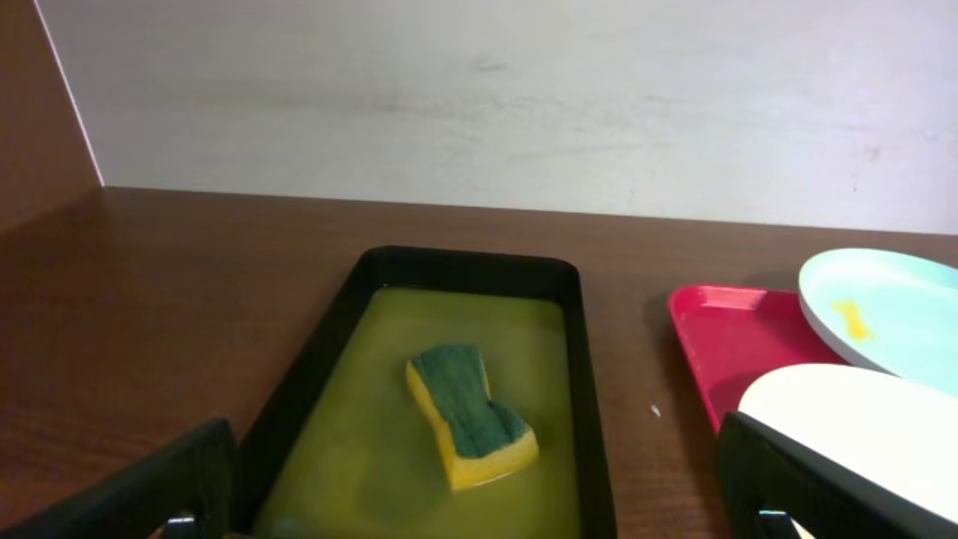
To keep the part of the red tray at 746,334 in view, which half of the photo should you cover, the right or left? Return JSON. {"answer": "left"}
Which edge of the photo, left or right, is the white plate at 873,419 farther from? Return JSON. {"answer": "left"}
